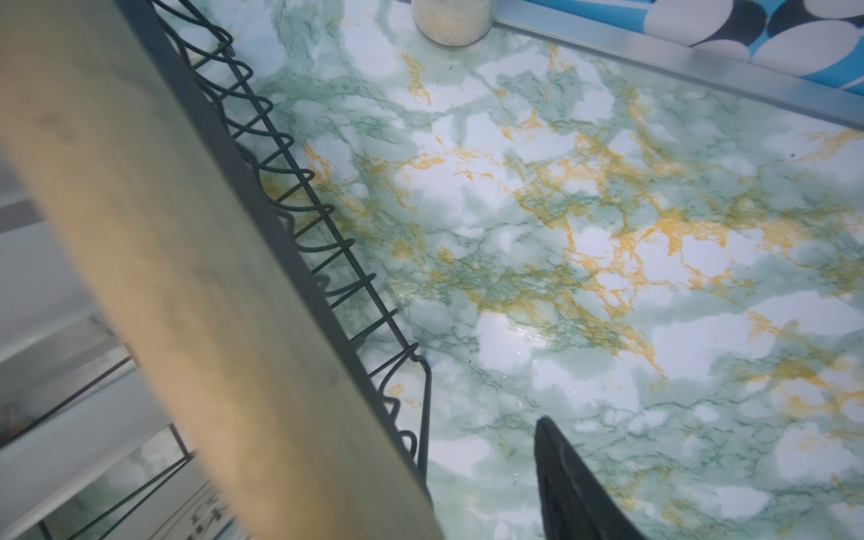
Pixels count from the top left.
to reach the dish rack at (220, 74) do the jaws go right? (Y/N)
N

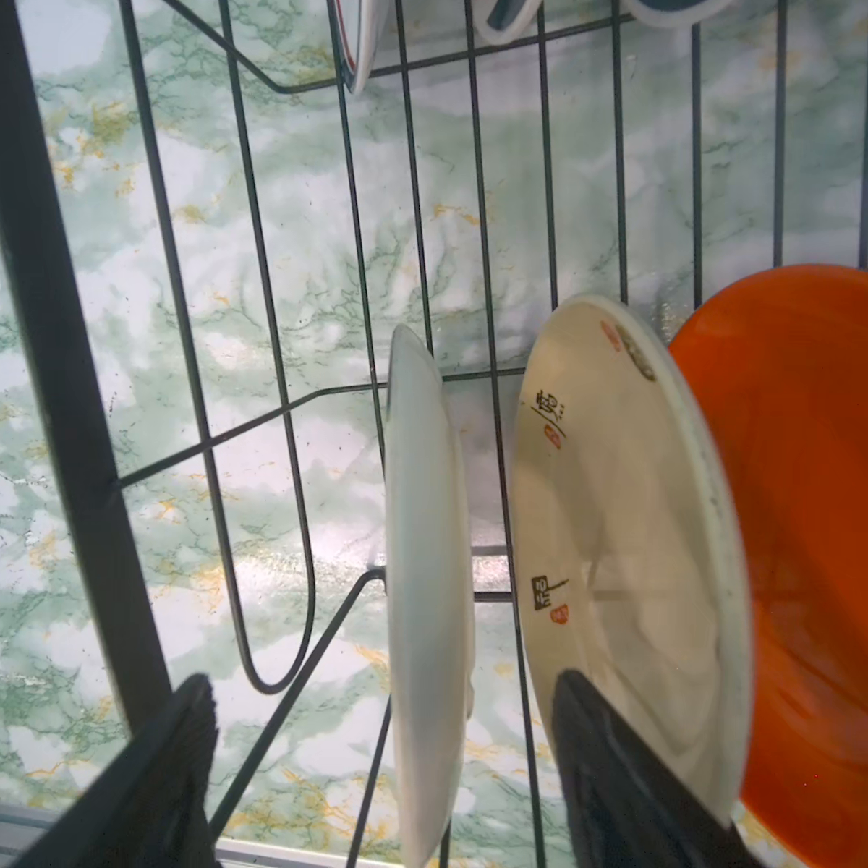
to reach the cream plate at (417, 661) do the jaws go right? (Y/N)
Y

